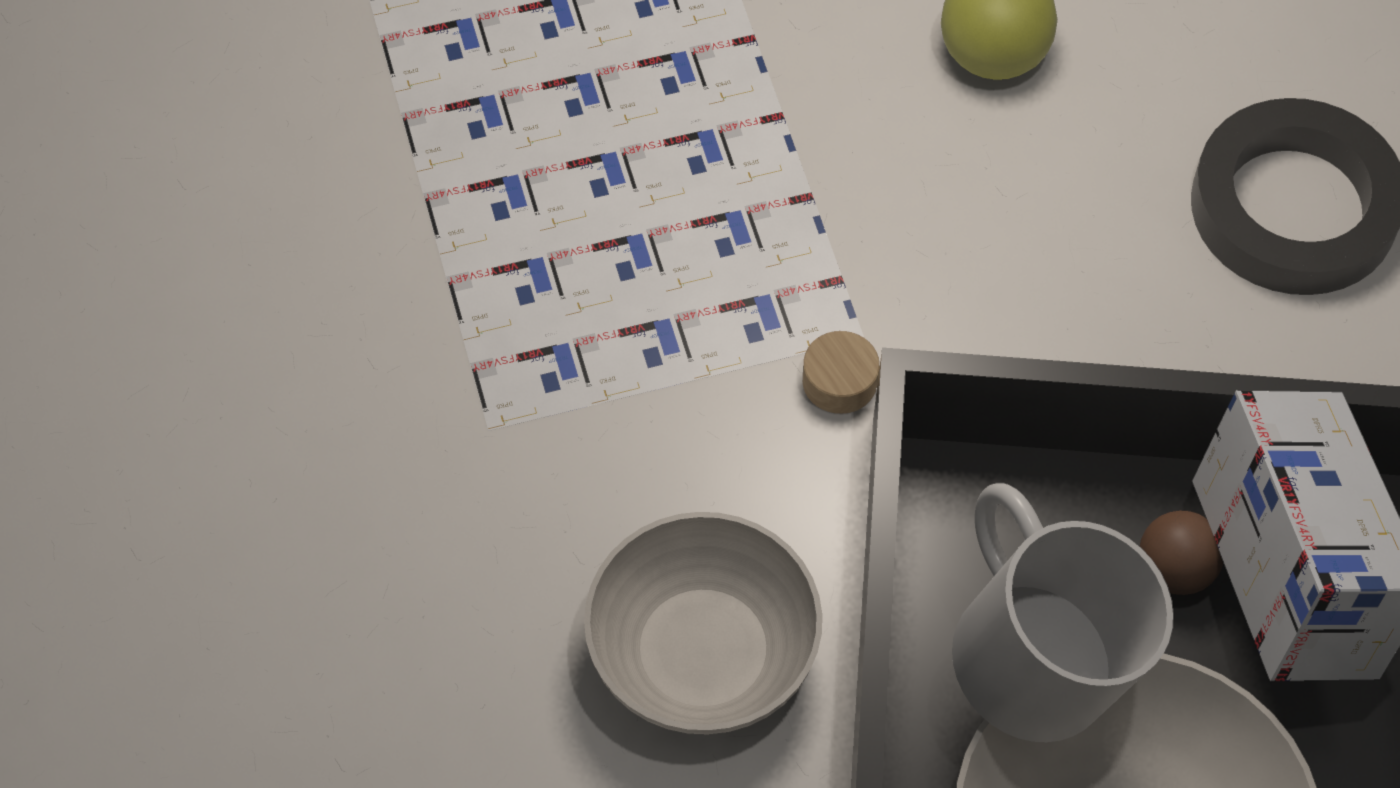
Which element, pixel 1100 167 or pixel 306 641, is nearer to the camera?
pixel 306 641

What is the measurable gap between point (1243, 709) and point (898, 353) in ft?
0.81

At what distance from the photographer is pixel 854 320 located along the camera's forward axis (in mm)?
1425

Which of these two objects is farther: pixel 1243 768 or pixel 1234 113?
pixel 1234 113

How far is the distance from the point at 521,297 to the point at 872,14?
27.7 centimetres

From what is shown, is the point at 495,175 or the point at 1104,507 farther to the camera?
the point at 495,175

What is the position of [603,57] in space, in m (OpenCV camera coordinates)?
(-0.056, -0.194, 1.510)

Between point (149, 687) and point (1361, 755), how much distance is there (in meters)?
0.61

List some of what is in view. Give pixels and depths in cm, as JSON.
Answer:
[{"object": "mug", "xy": [1065, 615], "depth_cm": 127.8}]

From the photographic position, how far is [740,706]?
1.31m

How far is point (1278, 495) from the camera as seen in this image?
124.8 centimetres

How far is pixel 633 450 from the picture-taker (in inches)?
54.57

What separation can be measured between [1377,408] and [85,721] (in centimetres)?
66.8

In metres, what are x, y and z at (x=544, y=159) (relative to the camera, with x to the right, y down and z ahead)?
(-0.088, -0.132, 1.476)

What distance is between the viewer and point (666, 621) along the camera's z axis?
1.33m

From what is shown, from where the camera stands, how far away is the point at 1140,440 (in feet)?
4.49

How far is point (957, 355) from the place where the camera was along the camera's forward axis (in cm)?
132.8

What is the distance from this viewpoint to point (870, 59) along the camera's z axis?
151.0 cm
